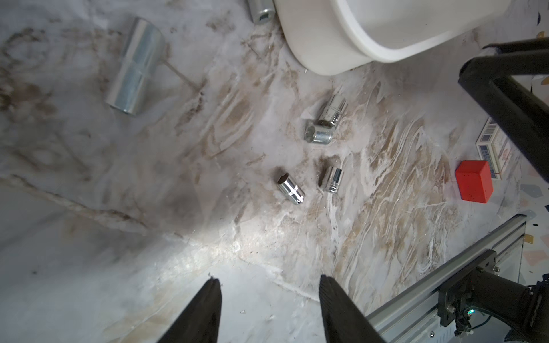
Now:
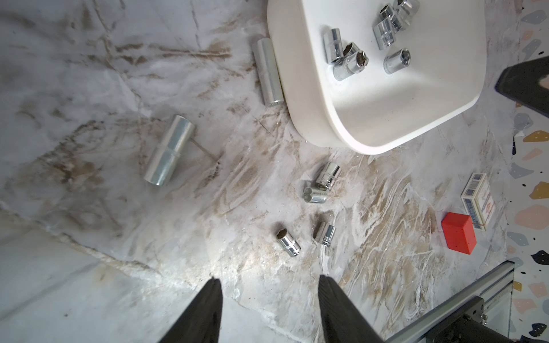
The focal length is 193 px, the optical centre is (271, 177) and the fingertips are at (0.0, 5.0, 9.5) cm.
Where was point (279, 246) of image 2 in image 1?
[281, 195]
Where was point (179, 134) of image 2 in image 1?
[147, 45]
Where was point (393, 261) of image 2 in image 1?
[405, 212]
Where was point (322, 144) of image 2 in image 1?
[325, 71]
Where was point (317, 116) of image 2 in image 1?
[321, 18]
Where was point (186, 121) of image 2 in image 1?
[154, 28]
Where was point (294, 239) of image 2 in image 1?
[296, 185]
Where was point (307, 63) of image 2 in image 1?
out of view
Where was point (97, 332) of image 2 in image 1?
[76, 291]
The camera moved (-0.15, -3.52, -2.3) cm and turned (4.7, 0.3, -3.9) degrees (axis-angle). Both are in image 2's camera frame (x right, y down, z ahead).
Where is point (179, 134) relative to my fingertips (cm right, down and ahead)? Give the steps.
Same point in image 1: (147, 45)
Lens distortion: small
Corrected for the turn = (147, 45) rotated by (-4.7, -0.3, 3.9) degrees = (160, 59)
Shift in y = 59 - 134 = -75 px
Pixels from centre = 59 - 177 = -118 px
Depth = (focal length × move down - pixels from centre × move ahead) / shift = (193 × (-3.52) - (-118) × (-2.3)) / (-75) = (-679.36 - 271.4) / (-75) = -950.76 / (-75) = 12.7 cm
Right of the camera = (x - centre x) × depth / focal length = (179 - 271) × 12.7 / 193 = -6.1 cm
Down from the camera = (y - centre y) × depth / focal length = (134 - 177) × 12.7 / 193 = -2.8 cm
Offset = (right, down, depth) - fingertips = (-6.1, -2.8, 12.7) - (0.0, 5.0, 9.5) = (-6.1, -7.8, 3.2) cm
Between the fingers? no
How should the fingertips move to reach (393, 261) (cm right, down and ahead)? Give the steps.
Same point in image 1: (405, 212)
Lens distortion: small, but non-square pixels can throw off triangulation
Depth ≈ 27.2 cm
Right of the camera ≈ 17.2 cm
Down from the camera ≈ 11.0 cm
Offset = (right, down, depth) - fingertips = (17.2, 11.0, 27.2) - (0.0, 5.0, 9.5) = (17.2, 6.0, 17.7) cm
Between the fingers? no
